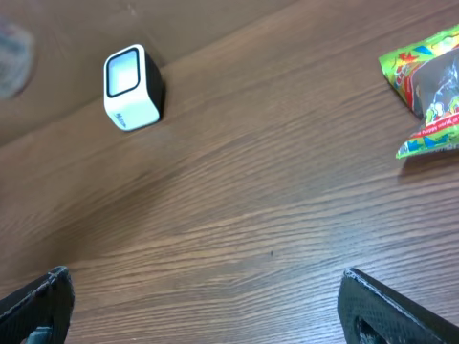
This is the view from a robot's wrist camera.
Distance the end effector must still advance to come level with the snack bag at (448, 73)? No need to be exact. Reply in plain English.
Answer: For the fingertips to be even with the snack bag at (448, 73), the arm must advance 9 in.
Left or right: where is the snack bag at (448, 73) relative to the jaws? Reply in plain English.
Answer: The lateral correction needed for the snack bag at (448, 73) is to the right.
